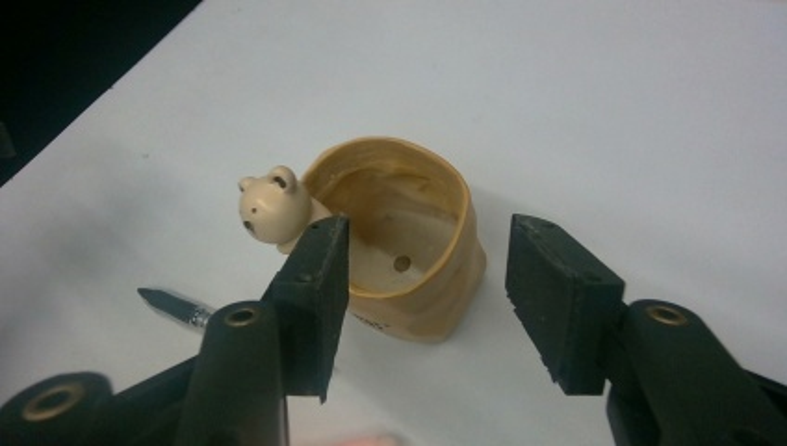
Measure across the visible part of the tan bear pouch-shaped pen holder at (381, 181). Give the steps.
Physical size ≈ 9.7 cm
Edge pixels: (368, 138), (441, 339)
Size in the image = √((441 - 368)² + (339 - 138)²) = 214 px
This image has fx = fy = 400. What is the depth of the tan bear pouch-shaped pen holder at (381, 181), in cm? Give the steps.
Distance from the camera = focal length × physical size / size in the image = 400 × 9.7 / 214 = 18.1 cm
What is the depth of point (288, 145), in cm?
30.0
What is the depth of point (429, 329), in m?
0.177
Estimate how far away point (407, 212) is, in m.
0.206
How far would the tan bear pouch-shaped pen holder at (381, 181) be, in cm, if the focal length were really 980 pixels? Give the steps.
Distance from the camera = focal length × physical size / size in the image = 980 × 9.7 / 214 = 44.4 cm
